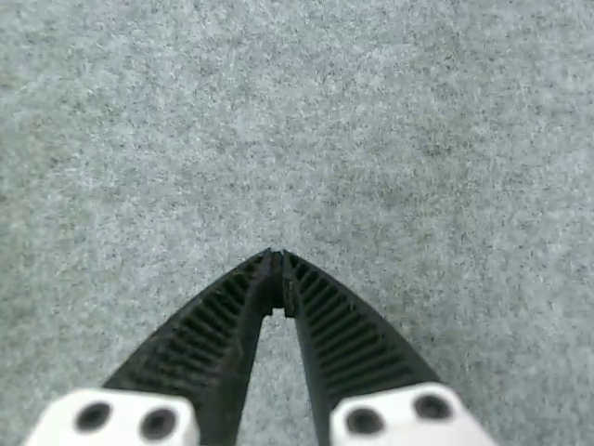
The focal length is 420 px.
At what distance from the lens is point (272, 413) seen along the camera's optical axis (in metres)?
0.17

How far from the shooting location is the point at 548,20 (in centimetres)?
21.2

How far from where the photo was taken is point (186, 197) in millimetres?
182

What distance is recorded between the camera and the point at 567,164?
0.20 metres

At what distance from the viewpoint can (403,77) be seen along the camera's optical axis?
0.660ft

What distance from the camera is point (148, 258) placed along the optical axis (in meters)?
0.18

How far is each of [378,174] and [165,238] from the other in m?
0.10

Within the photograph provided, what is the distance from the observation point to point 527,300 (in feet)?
0.62

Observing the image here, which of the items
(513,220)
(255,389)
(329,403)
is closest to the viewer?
(329,403)

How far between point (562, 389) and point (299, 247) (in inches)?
5.15

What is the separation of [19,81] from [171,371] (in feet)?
0.53

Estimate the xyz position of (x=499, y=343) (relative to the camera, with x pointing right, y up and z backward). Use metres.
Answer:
(0.091, -0.055, -0.184)

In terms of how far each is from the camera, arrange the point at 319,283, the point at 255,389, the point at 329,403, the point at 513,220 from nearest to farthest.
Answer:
the point at 329,403 → the point at 319,283 → the point at 255,389 → the point at 513,220

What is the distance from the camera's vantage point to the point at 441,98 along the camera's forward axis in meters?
0.20

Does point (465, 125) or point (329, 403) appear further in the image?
point (465, 125)

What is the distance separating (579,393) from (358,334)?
150mm

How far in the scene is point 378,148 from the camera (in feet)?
0.64

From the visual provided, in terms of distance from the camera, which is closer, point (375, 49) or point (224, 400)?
point (224, 400)

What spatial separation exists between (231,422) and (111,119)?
14.2 centimetres

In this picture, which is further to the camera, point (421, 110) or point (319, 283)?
point (421, 110)

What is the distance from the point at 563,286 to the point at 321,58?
0.500 ft

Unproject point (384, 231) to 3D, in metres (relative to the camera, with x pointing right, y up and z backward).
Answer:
(0.041, -0.007, -0.188)

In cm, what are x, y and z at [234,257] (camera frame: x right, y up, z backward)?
(-2.5, -1.8, -18.0)
